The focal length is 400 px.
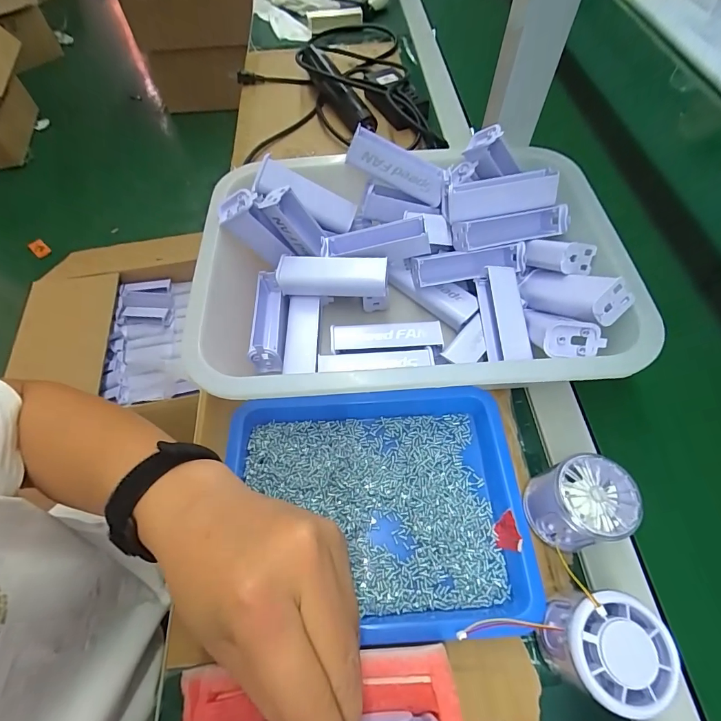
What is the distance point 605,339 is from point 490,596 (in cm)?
19.9

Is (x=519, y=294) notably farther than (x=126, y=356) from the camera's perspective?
No

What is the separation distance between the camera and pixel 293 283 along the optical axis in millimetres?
377

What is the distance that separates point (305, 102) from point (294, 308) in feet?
1.378

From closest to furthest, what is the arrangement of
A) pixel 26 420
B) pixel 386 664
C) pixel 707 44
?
1. pixel 386 664
2. pixel 26 420
3. pixel 707 44

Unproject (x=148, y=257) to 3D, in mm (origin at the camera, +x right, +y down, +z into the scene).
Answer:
(-489, -237, 932)

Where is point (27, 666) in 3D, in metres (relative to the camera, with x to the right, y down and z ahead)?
(-0.191, 0.175, 0.232)

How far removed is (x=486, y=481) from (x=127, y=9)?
247.9 cm

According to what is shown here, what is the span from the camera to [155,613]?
1.187 feet

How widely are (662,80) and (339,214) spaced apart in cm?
72.8

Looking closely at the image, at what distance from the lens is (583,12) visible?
0.579m

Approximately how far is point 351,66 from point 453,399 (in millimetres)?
613

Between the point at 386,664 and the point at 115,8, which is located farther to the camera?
the point at 115,8

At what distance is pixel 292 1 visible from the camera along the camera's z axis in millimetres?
769

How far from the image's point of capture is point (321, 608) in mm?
164

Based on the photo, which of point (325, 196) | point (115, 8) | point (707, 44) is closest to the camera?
point (325, 196)

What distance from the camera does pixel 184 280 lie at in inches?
37.78

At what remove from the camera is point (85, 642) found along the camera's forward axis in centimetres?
28.6

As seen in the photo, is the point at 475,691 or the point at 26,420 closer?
the point at 475,691

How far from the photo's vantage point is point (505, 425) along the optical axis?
1.125ft

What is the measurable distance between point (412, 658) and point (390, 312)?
0.284 m

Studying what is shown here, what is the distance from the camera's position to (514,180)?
37.1cm

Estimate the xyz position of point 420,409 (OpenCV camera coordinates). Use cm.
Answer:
(5.2, 4.2, 34.7)
